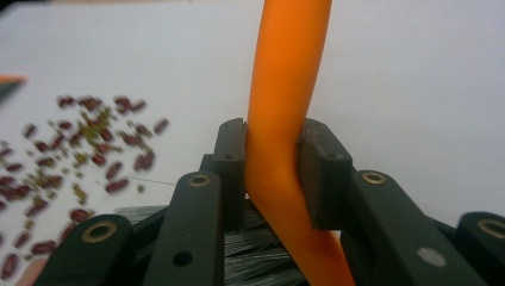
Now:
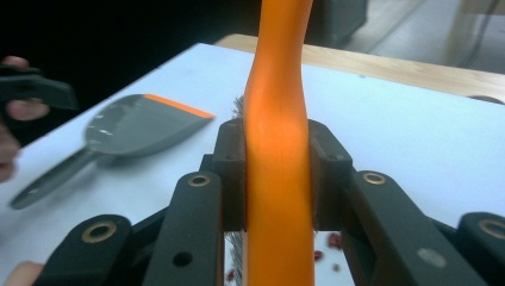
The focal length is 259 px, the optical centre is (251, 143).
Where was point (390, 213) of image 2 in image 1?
on the gripper
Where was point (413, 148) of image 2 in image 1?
[229, 52]
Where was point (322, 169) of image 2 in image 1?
on the gripper
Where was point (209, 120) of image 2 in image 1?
[15, 85]
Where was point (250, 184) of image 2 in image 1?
moved
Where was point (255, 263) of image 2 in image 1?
moved
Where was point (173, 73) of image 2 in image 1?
out of view
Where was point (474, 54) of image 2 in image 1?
out of view
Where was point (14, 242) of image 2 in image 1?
out of view
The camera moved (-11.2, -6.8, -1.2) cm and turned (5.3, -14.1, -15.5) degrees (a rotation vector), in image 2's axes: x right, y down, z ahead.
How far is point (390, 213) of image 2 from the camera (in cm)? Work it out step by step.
Same point in image 1: it moves with the camera, so can't triangulate
Depth ~ 5.9 cm
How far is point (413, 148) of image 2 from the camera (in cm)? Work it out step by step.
Same point in image 1: (229, 52)
Lens distortion: small
With the camera's turn undone = (229, 52) rotated by (-5.3, 14.1, 15.5) degrees = (314, 82)
Shift in x = 314 - 413 = -99 px
Pixels from centre = 314 - 251 = 63 px
Depth = (focal length * move right - pixels from centre * move ahead) / shift = (259 * (-11.2) - 63 * (-1.2)) / (-99) = (-2900.8 - (-75.6)) / (-99) = -2825.2 / (-99) = 28.5 cm
